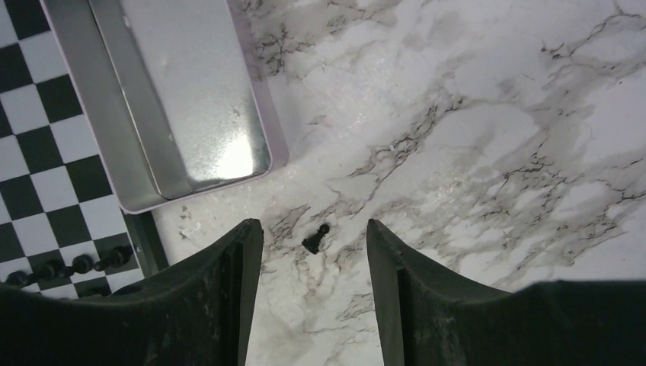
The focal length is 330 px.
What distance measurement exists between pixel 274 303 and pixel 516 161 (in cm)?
22.4

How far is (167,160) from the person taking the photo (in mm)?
266

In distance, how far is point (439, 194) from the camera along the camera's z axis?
255mm

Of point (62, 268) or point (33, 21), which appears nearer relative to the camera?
point (33, 21)

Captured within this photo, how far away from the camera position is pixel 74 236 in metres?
0.268

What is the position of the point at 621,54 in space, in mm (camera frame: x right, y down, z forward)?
(207, -91, 229)

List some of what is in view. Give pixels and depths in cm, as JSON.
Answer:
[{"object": "single black pawn", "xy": [315, 239], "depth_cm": 26.9}, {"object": "silver tin", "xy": [190, 114], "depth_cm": 25.9}]

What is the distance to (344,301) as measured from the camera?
0.904 feet

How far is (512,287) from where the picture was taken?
0.859 ft

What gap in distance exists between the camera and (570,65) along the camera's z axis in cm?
23.2

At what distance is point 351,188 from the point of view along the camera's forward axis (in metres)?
0.260

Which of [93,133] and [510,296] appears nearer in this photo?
[510,296]

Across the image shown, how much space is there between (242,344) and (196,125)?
0.634 feet

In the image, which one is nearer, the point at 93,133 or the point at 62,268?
the point at 93,133

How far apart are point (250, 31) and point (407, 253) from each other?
0.213 metres

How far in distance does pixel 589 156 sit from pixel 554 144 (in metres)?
0.027

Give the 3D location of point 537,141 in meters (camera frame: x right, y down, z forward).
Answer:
(0.158, -0.032, 0.243)

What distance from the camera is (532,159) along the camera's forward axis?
245 millimetres
